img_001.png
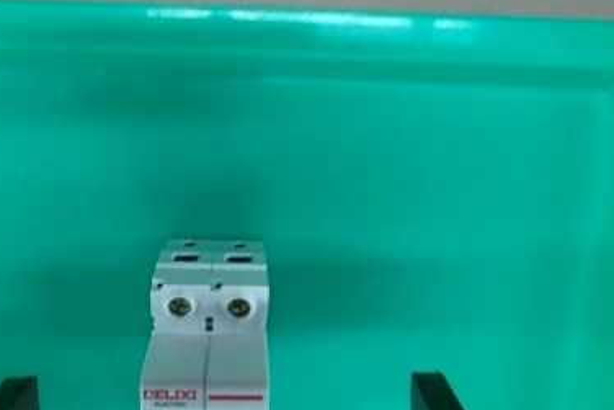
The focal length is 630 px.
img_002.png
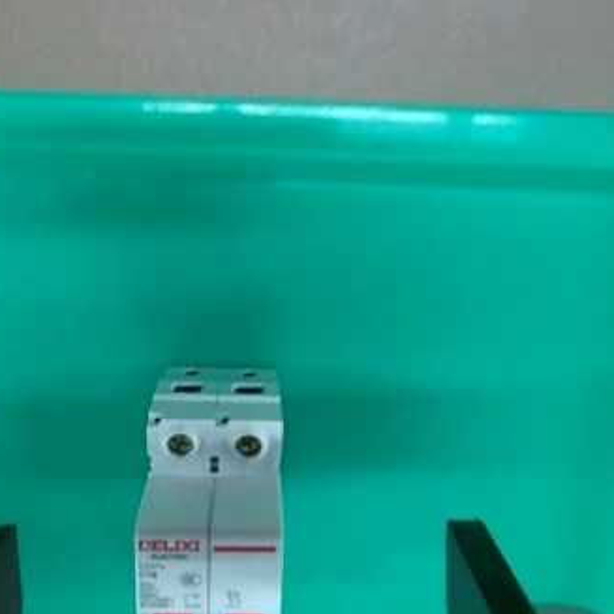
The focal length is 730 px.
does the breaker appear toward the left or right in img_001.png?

left

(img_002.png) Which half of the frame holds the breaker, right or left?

left

